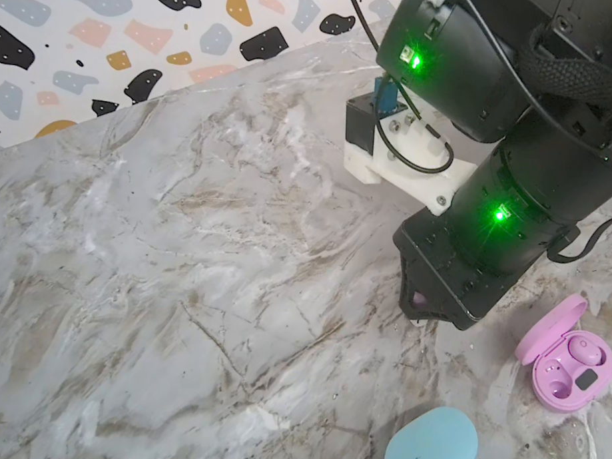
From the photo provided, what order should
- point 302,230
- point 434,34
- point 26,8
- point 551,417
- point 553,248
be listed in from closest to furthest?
point 434,34, point 553,248, point 551,417, point 302,230, point 26,8

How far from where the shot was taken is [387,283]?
0.36 meters

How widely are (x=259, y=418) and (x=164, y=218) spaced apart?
8.57 inches

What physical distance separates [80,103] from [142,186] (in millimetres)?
170

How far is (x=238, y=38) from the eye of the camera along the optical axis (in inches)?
23.92

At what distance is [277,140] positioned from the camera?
1.643 ft

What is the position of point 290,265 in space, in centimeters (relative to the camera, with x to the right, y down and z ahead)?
(-0.9, 3.0, 39.7)

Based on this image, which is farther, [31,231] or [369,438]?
[31,231]

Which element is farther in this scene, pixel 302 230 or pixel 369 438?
pixel 302 230

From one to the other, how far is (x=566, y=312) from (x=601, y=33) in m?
0.17

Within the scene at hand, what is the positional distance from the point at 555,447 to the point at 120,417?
0.988 feet

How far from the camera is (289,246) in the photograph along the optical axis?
410 mm

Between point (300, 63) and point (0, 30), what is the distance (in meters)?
0.29

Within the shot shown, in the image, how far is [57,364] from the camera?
0.40m

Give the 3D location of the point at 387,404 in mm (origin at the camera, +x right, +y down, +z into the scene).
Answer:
(58, 114, 302)

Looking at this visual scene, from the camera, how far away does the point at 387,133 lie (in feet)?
0.89

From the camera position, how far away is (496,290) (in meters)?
0.23

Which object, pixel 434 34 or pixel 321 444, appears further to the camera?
pixel 321 444

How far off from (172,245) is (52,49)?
267 millimetres

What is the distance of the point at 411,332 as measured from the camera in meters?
0.33

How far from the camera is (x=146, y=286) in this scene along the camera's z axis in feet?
1.40

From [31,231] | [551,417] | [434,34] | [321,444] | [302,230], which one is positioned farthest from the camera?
[31,231]

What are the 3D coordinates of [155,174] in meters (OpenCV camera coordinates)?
(-0.141, -0.051, 0.514)
